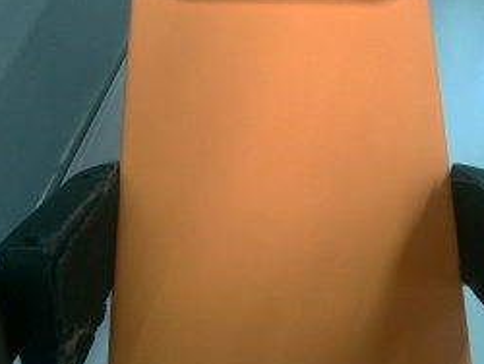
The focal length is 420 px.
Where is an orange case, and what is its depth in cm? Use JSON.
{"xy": [287, 291], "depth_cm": 8.4}
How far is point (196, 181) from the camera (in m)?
0.088
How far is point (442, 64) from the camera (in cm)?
19.1
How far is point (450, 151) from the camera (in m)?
0.182
